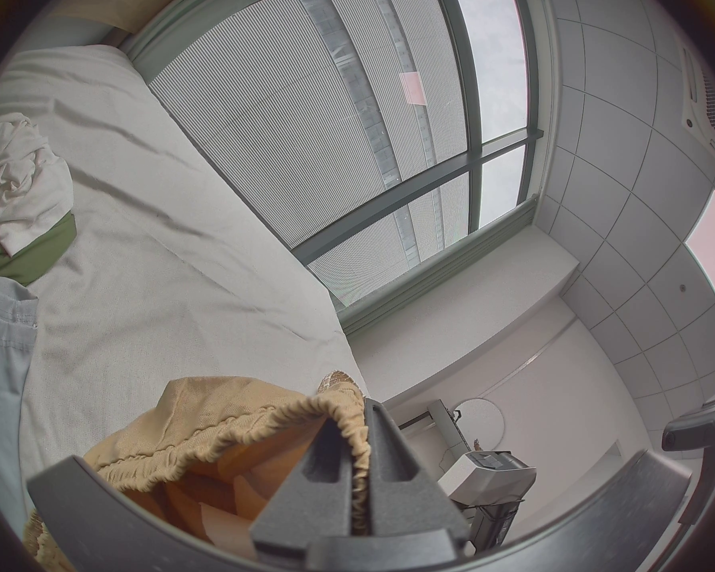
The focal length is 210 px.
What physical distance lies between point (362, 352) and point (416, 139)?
1938 mm

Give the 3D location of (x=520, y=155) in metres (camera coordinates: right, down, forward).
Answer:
(1.627, -1.318, 1.544)

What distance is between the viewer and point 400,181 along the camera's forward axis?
143.0cm

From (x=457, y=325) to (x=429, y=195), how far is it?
124.7cm

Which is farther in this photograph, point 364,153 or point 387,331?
point 387,331

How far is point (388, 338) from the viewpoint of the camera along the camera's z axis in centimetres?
207.8

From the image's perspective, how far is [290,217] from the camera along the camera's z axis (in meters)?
1.295

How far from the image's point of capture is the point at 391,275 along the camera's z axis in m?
1.972

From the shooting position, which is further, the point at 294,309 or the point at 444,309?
the point at 444,309

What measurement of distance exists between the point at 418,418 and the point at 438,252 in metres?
1.899

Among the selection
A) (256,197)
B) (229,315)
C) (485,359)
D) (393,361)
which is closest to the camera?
(229,315)

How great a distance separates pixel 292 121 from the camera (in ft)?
2.913

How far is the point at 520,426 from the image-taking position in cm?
167.3

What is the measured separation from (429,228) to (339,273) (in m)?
0.880

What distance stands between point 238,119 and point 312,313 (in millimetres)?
1057

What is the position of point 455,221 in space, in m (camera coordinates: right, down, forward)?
(0.934, -0.619, 1.825)

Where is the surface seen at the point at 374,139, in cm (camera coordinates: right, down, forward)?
(10.5, -91.4, 113.4)

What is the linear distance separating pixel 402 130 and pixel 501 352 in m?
2.565

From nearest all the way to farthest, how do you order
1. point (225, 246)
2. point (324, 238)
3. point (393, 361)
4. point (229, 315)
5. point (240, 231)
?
point (229, 315)
point (225, 246)
point (240, 231)
point (324, 238)
point (393, 361)

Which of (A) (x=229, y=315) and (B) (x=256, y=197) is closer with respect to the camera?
(A) (x=229, y=315)

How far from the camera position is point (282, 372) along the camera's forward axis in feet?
1.676

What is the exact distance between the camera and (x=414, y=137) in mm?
1209

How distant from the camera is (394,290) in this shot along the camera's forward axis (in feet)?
6.260
